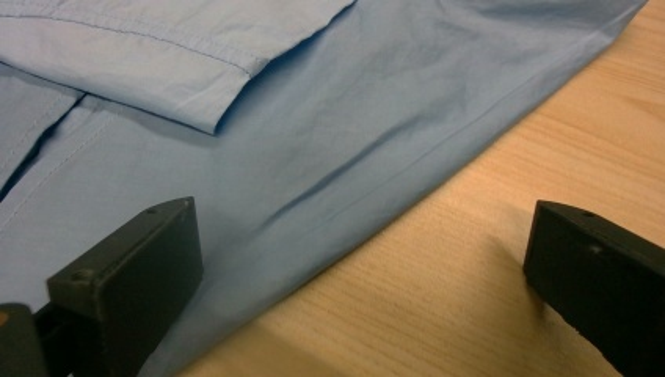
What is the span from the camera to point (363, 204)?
0.103 meters

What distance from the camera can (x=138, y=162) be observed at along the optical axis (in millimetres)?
98

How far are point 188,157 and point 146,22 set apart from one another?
2.39 inches

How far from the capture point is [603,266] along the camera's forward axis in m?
0.065

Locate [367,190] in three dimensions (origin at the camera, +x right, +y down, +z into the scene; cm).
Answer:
(1.1, 0.1, 10.5)

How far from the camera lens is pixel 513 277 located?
3.77 inches

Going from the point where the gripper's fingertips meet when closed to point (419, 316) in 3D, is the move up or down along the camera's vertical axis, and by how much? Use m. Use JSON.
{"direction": "down", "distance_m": 0.028}

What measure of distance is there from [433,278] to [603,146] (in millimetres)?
76

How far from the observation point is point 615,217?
10.3 centimetres

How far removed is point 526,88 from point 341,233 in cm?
8.8

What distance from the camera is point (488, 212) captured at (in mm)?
104

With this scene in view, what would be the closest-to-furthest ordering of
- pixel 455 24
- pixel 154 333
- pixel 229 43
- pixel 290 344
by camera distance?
1. pixel 154 333
2. pixel 290 344
3. pixel 229 43
4. pixel 455 24

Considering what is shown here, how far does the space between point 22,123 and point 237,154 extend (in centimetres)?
6.5

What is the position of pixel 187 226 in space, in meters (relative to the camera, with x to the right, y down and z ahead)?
(-0.032, 0.009, 0.075)

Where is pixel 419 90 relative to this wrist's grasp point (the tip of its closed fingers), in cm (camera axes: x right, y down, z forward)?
(2.3, -4.2, 1.0)

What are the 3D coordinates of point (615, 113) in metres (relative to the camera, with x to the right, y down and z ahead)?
(0.100, -0.026, 0.119)

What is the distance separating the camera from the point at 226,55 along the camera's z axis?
0.112 metres

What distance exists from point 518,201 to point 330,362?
2.89 inches

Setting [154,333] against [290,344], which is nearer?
[154,333]

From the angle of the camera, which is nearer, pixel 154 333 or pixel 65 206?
pixel 154 333

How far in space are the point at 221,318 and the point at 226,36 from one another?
92 millimetres

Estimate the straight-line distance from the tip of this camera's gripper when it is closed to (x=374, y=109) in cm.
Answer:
3.5

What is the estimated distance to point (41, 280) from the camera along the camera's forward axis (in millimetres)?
83

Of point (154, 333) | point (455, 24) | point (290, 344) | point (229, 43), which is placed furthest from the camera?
point (455, 24)

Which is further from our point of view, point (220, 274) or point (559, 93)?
point (559, 93)

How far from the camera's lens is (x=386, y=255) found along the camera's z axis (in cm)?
9.9

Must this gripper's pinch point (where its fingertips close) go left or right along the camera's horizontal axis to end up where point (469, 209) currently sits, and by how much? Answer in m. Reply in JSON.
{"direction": "right", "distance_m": 0.033}
